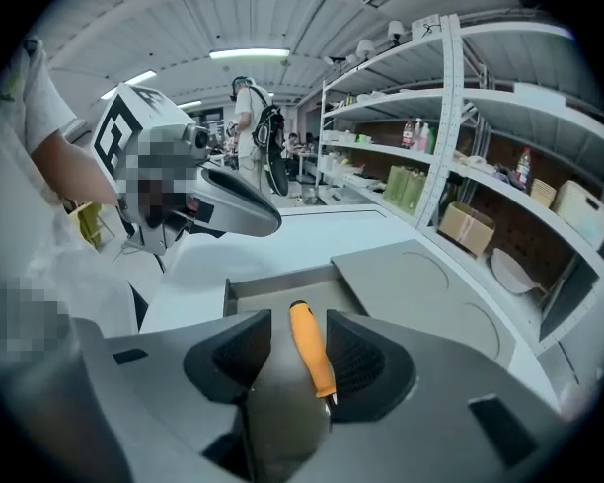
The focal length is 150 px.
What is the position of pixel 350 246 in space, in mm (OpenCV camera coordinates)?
(101, 10, 300)

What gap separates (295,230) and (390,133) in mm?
2065

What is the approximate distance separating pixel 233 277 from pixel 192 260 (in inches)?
3.84

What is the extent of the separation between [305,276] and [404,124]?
2.08 meters

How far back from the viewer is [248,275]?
0.22 meters

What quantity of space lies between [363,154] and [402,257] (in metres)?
2.36

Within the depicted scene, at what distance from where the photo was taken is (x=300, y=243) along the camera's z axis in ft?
0.98

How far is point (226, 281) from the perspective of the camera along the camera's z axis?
0.516 feet

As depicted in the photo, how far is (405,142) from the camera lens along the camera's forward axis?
0.82 meters

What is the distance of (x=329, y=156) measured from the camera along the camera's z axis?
6.337ft

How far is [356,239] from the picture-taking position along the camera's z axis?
1.055 ft

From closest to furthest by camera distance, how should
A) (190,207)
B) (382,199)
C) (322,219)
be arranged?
(190,207)
(322,219)
(382,199)

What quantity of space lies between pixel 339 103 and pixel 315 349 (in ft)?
8.31

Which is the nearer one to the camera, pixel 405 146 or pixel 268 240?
pixel 268 240

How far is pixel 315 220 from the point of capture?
38.4cm

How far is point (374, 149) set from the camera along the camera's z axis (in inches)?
42.74

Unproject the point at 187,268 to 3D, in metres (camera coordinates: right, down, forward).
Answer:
(-0.199, 0.047, 0.219)

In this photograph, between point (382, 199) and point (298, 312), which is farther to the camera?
point (382, 199)

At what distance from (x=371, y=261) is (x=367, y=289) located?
52 mm

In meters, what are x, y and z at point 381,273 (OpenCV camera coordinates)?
(0.100, 0.040, 0.175)

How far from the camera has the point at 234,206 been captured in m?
0.12

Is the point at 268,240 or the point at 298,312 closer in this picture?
the point at 298,312

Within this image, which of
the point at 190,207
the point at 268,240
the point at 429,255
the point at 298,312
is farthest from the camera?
the point at 268,240
